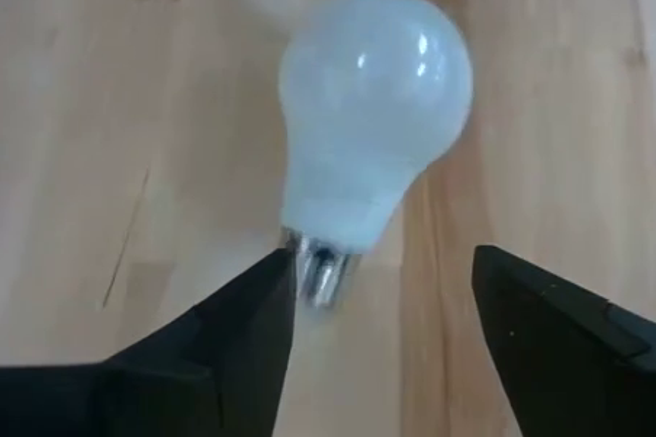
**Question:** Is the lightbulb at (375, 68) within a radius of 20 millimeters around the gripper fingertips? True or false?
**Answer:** false

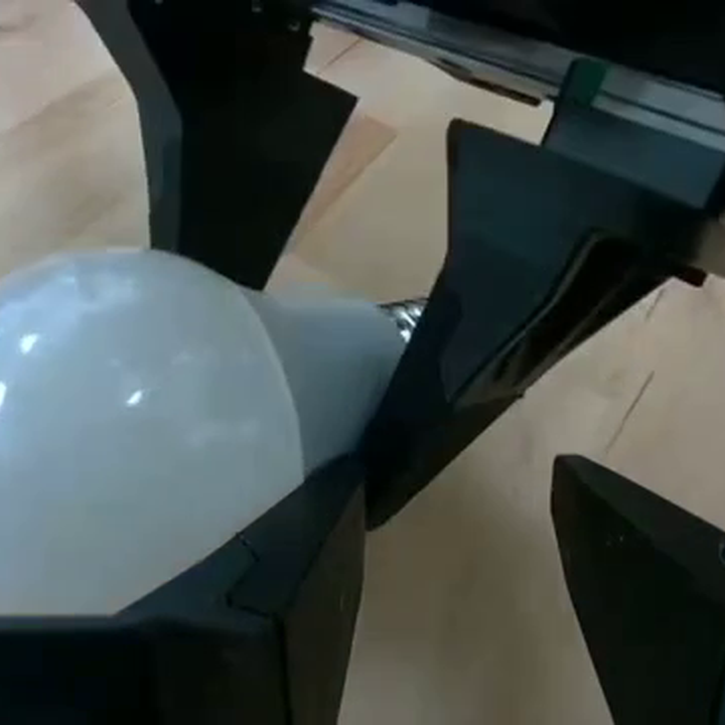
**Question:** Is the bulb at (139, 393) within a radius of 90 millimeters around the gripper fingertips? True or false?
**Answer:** true

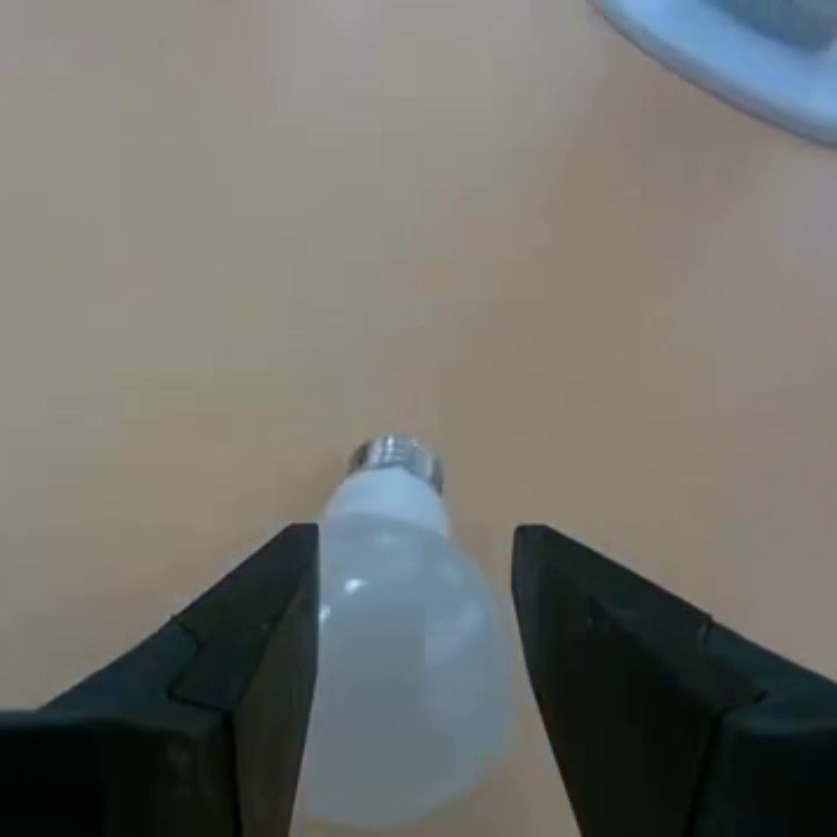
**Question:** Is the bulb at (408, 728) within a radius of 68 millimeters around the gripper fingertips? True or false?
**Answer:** true

